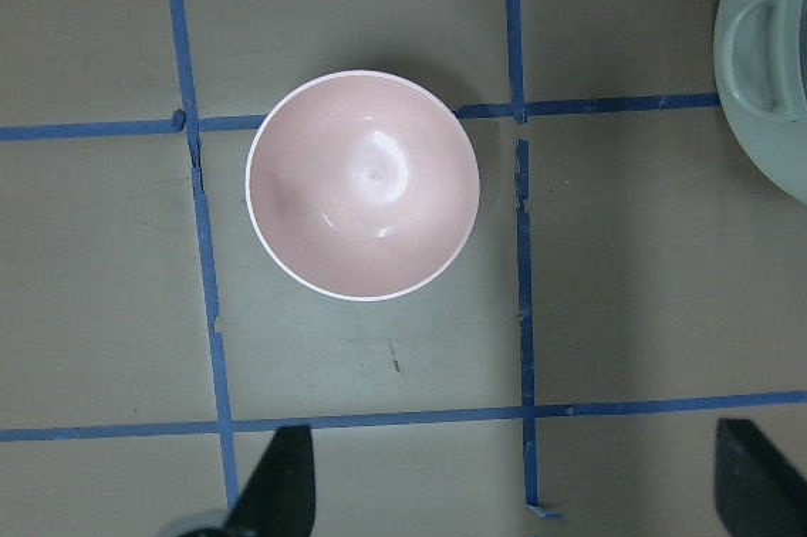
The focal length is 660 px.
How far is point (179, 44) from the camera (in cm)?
46.8
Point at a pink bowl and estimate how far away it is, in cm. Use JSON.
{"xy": [364, 179], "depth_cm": 48.0}
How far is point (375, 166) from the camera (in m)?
0.479
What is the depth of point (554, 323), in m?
0.506
